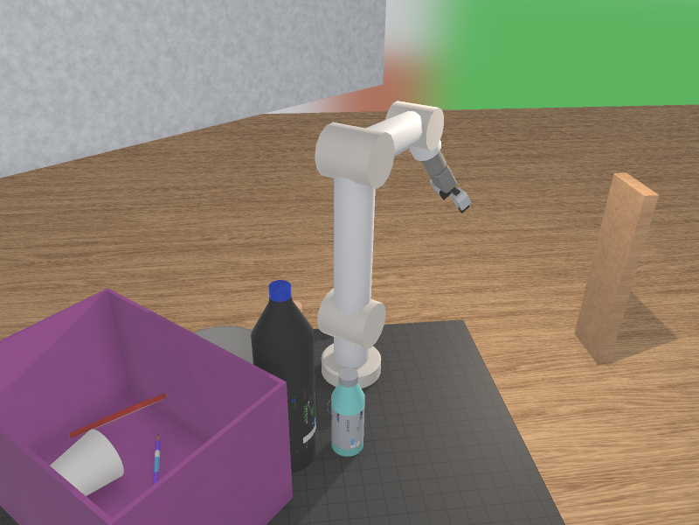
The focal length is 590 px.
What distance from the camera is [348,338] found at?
1.023 meters

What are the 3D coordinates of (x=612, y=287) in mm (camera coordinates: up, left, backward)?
(-90, -949, -2121)

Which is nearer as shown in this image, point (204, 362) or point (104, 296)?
point (204, 362)

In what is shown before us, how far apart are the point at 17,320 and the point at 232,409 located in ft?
6.615

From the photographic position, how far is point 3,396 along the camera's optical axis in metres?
0.850

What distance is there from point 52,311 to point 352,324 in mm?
1983

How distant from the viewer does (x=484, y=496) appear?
871 millimetres

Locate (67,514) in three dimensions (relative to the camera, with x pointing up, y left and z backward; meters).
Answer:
(-0.278, 0.311, -0.649)

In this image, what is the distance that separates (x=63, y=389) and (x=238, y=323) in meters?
1.535

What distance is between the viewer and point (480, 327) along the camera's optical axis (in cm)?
245.7

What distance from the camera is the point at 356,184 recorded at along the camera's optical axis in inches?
35.24

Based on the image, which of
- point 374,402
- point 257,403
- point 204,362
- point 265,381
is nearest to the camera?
point 257,403

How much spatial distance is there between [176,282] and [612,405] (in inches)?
74.83

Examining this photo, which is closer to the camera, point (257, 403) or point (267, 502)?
point (257, 403)

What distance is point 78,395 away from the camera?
957mm

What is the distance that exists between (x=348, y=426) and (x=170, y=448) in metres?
0.290

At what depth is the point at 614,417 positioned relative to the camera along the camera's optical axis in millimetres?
2010

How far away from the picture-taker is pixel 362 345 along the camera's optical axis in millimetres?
1014

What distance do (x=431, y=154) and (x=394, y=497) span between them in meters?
0.674

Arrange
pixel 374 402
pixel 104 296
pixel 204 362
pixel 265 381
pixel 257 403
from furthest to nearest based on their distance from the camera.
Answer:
1. pixel 374 402
2. pixel 104 296
3. pixel 204 362
4. pixel 265 381
5. pixel 257 403

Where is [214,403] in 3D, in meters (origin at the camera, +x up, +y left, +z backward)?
(-0.211, 0.202, -0.880)

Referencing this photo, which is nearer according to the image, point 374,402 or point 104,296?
point 104,296

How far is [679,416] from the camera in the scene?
2017mm
